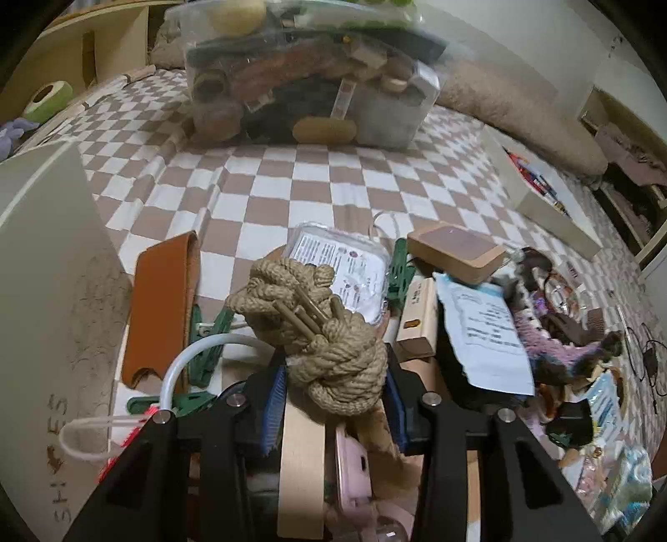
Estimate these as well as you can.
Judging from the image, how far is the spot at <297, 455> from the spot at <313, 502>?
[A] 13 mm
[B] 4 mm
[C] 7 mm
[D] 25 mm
D
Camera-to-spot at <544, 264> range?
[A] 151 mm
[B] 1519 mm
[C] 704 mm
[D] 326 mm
A
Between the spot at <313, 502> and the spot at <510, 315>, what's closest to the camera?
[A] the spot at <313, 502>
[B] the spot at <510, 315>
A
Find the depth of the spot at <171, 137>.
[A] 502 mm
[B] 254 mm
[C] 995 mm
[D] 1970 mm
B
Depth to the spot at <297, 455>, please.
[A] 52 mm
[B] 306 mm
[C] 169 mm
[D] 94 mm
D
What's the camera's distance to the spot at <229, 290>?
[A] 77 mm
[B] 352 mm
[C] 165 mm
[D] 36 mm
C
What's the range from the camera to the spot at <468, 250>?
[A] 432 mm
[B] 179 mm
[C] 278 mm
B
